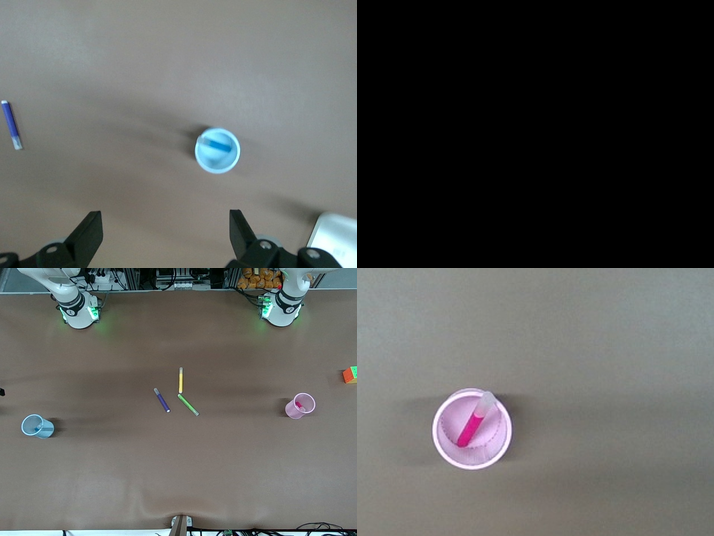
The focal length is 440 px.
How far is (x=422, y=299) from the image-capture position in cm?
57.0

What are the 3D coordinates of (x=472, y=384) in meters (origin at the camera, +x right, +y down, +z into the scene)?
(-0.083, -0.023, 0.590)

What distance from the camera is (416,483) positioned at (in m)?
0.589

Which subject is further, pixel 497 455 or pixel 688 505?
pixel 688 505

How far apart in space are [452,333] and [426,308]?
0.046 meters

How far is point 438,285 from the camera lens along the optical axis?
0.572 metres

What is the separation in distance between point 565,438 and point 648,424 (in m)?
0.115

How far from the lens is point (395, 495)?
0.586m

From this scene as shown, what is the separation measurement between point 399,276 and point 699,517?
0.529 metres

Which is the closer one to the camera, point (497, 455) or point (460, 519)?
point (497, 455)

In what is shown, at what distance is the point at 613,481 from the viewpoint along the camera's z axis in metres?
0.634

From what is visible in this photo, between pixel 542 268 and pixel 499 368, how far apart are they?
0.135m

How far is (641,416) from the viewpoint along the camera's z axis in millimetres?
631

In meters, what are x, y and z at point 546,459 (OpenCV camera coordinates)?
(0.014, 0.080, 0.615)

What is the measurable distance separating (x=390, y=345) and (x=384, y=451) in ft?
0.463

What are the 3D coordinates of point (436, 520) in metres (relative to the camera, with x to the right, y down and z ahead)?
(-0.138, 0.166, 0.598)

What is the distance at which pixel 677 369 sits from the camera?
63.3 cm

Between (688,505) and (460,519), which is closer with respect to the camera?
(460,519)

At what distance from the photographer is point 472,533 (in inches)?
23.94

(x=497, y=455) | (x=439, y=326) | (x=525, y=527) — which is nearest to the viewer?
(x=497, y=455)

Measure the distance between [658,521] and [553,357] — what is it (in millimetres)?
281

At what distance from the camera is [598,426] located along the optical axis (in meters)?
0.623

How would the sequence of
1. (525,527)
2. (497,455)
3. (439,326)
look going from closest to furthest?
(497,455) < (439,326) < (525,527)
